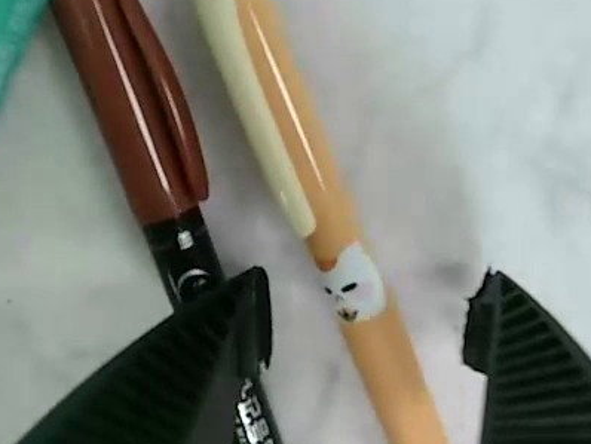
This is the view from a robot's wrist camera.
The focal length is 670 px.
what is distance of the point at column 33, row 293 to the camera 13.5 cm
How far away does the brown marker at pixel column 138, row 118 sit from the point where this was shot? 11.4 cm
Guess how far the orange pen at pixel column 293, row 162 is from the lens. 12.1 cm
Which one is closer to the lens, the point at column 578, row 425 or the point at column 361, row 192, in this image? the point at column 578, row 425
